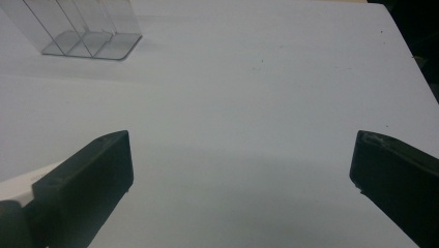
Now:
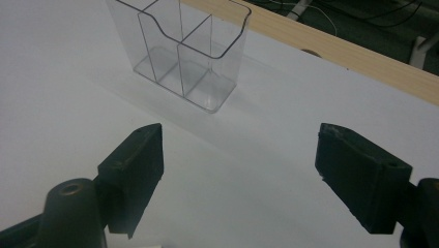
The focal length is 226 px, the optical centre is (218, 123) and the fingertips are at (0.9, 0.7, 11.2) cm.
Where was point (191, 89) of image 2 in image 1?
[98, 50]
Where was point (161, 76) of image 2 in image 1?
[68, 50]
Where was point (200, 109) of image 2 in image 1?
[109, 61]
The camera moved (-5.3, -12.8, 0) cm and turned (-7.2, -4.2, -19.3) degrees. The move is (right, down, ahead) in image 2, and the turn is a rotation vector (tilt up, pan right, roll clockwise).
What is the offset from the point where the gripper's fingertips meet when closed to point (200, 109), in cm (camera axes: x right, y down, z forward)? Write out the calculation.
Same point in image 1: (109, 61)
Lens distortion: small
Corrected for the turn = (109, 61) rotated by (7.2, 4.2, 19.3) degrees = (155, 1)
Disparity in y = 1 - 109 = -108 px
Pixels from centre = 1 - 123 = -122 px
Depth = (focal length · move down - pixels from centre · move ahead) / disparity = (226 · (-12.8) - (-122) · 0) / (-108) = (-2892.8 - 0) / (-108) = -2892.8 / (-108) = 26.8 cm
Right of the camera = (x - centre x) · depth / focal length = (200 - 218) · 26.8 / 226 = -2.1 cm
Down from the camera = (y - centre y) · depth / focal length = (109 - 123) · 26.8 / 226 = -1.7 cm
Offset = (right, down, depth) - fingertips = (-2.1, -1.7, 26.8) - (0.9, 0.7, 11.2) = (-3.0, -2.4, 15.6) cm
Between the fingers? no
